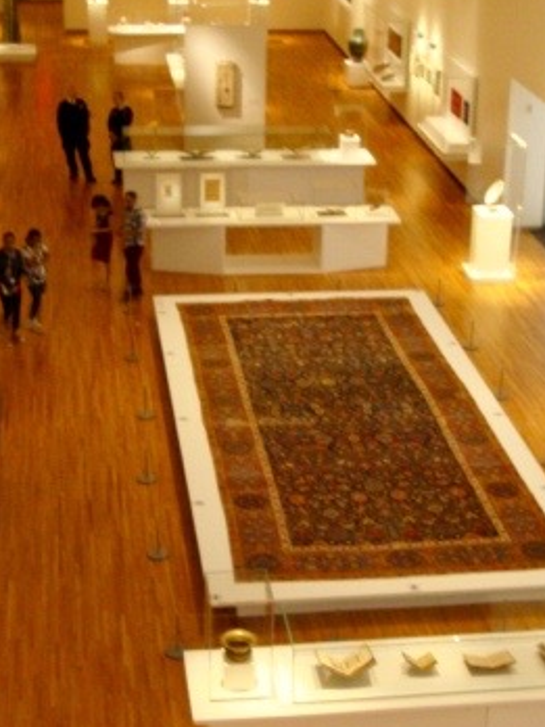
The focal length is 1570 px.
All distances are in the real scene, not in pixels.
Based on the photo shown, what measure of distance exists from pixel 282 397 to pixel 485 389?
2200mm

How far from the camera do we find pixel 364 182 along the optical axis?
2440 centimetres

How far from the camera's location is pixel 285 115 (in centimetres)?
3024

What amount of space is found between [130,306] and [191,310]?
3.38ft

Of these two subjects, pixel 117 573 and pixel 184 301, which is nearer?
pixel 117 573

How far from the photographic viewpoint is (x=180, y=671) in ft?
38.5

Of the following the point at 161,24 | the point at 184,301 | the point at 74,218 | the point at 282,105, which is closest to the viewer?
the point at 184,301

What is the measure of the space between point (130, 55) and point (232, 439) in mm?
21057

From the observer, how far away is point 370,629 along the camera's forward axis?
12267mm

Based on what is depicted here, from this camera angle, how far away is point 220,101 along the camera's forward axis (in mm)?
25712

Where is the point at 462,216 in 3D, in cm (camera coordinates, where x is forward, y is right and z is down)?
(2368, 287, -223)

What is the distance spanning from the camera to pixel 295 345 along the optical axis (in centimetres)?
1806

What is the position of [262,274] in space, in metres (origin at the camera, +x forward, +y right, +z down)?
(21.24, -0.14, -1.20)

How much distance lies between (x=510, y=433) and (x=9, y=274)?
20.4 ft

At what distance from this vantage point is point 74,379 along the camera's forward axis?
1736 cm

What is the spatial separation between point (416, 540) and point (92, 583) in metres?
2.81

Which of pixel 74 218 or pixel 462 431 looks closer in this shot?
pixel 462 431

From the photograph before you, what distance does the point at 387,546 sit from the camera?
1343 cm

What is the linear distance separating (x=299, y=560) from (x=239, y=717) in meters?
3.22

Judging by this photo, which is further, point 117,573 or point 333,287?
point 333,287

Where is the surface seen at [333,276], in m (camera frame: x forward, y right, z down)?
(21.05, 0.81, -1.16)

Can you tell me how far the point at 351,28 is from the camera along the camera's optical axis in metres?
35.0

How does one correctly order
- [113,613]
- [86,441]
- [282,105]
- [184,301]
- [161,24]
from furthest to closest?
[161,24]
[282,105]
[184,301]
[86,441]
[113,613]
